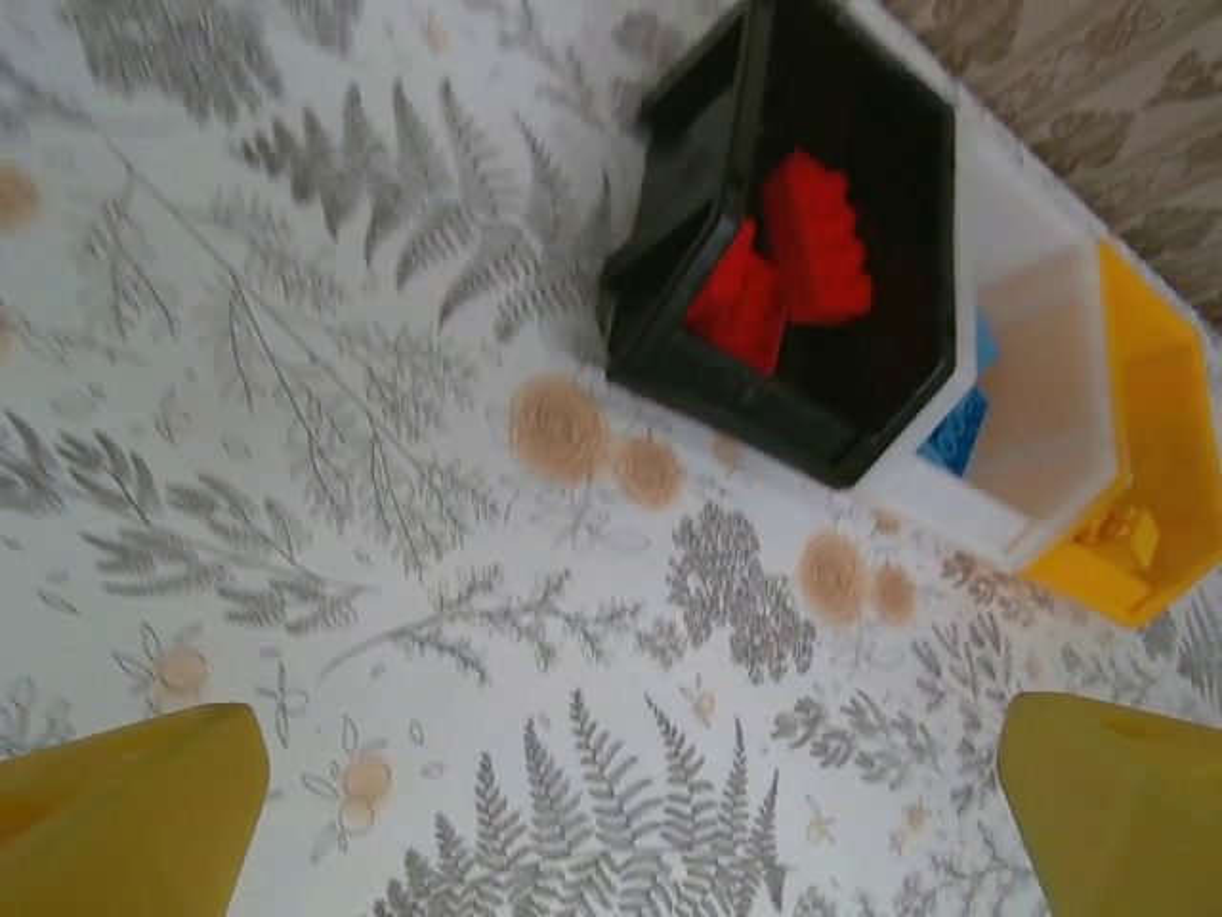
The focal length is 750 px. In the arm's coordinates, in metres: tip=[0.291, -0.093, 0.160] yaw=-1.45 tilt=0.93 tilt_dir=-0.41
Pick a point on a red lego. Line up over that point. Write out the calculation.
Red lego: at (808, 211)
Going straight down, the gripper lands at: (339, 718)
Gap right in the picture ≈ 0.158 m
Gap up in the picture ≈ 0.198 m
Picture right, in the arm's axes = (cos(yaw), sin(yaw)) = (cos(-1.45), sin(-1.45)) = (0.121, -0.993)
Picture up, in the arm's axes = (-sin(yaw), cos(yaw)) = (0.993, 0.121)
Move = gap right * picture right + gap up * picture up = 0.158 * (0.121, -0.993) + 0.198 * (0.993, 0.121) = (0.216, -0.133) m
Target = tip + move = (0.291, -0.093) + (0.216, -0.133) = (0.507, -0.226) m
Length of the move = sqrt(0.216^2 + (-0.133)^2) = 0.254 m
Already lined up (within 0.02 m)? 0.254 >= 0.02, so no
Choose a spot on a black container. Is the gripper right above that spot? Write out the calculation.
Black container: at (787, 77)
Going straight down, the gripper lands at: (339, 718)
Gap right in the picture ≈ 0.145 m
Gap up in the picture ≈ 0.257 m
Picture right, in the arm's axes = (cos(yaw), sin(yaw)) = (cos(-1.45), sin(-1.45)) = (0.121, -0.993)
Picture up, in the arm's axes = (-sin(yaw), cos(yaw)) = (0.993, 0.121)
Move = gap right * picture right + gap up * picture up = 0.145 * (0.121, -0.993) + 0.257 * (0.993, 0.121) = (0.273, -0.113) m
Target = tip + move = (0.291, -0.093) + (0.273, -0.113) = (0.564, -0.206) m
Length of the move = sqrt(0.273^2 + (-0.113)^2) = 0.295 m
Lined up (within 0.02 m)? 0.295 >= 0.02, so no
